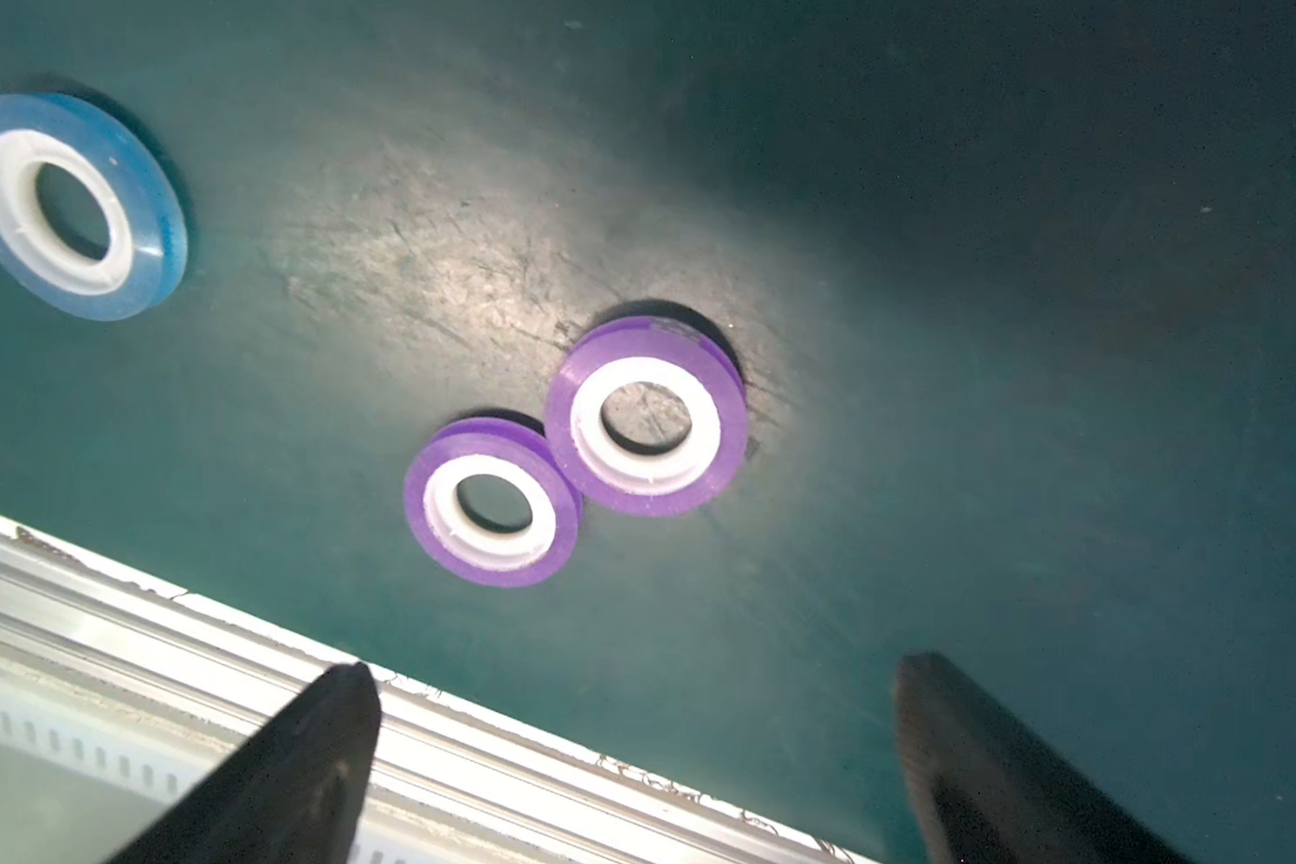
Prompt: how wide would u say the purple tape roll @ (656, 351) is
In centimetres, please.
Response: 5.3

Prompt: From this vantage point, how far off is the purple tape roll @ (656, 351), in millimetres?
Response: 147

